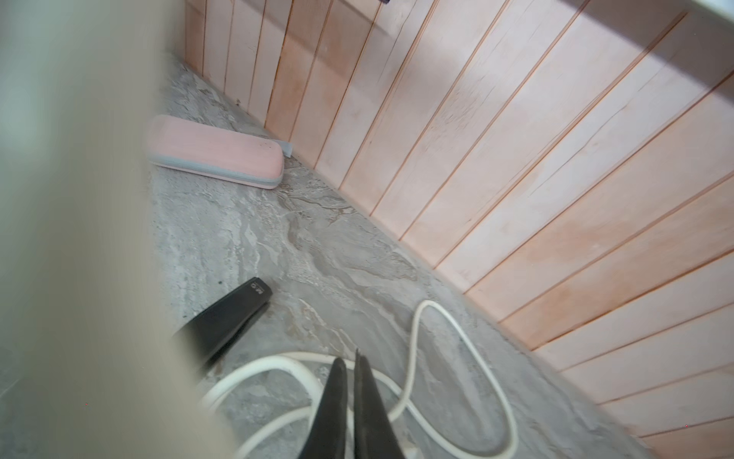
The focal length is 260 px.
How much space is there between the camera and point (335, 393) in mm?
74

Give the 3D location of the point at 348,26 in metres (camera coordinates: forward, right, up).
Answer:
(0.379, -0.005, 0.275)

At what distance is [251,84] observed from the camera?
495 mm

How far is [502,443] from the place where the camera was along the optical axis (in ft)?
0.956

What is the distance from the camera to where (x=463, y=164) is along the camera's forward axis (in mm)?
376

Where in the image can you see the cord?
(266,363)

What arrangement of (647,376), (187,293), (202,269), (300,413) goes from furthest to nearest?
(647,376) > (202,269) > (187,293) > (300,413)

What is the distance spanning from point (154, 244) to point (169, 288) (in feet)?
0.162

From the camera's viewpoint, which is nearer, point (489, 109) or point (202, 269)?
point (202, 269)

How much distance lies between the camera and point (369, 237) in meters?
0.417

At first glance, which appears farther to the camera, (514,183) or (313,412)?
(514,183)

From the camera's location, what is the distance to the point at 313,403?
0.236 meters

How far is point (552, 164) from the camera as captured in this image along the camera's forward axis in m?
0.327

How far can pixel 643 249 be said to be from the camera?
313 mm

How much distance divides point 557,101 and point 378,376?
0.361 meters

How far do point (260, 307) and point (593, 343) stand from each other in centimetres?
46.7

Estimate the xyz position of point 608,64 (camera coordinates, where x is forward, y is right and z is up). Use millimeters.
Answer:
(272, 273, 160)

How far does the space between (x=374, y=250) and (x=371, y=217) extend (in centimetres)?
9.4
